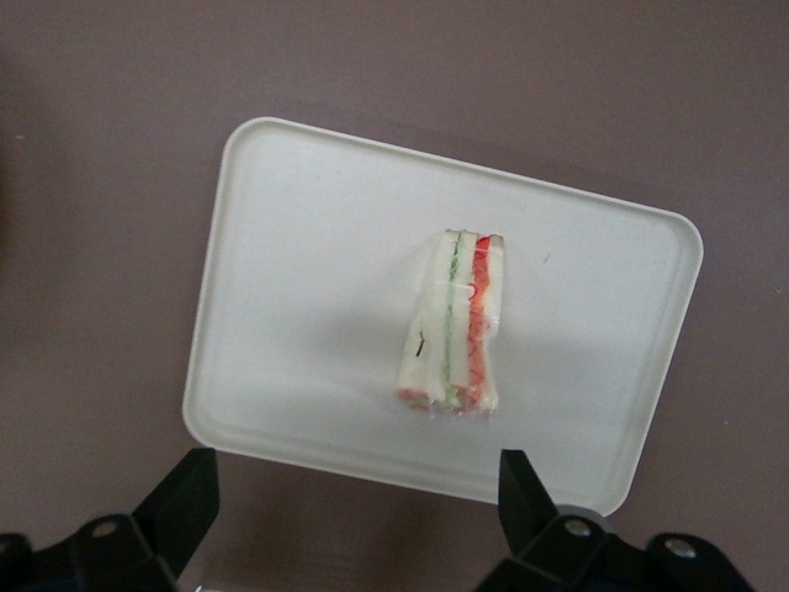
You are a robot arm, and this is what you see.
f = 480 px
Relative to the gripper's fingertips, the tray at pixel (310, 247) is positioned 5.5 centimetres to the left, 5.9 centimetres up and 22.2 centimetres forward.
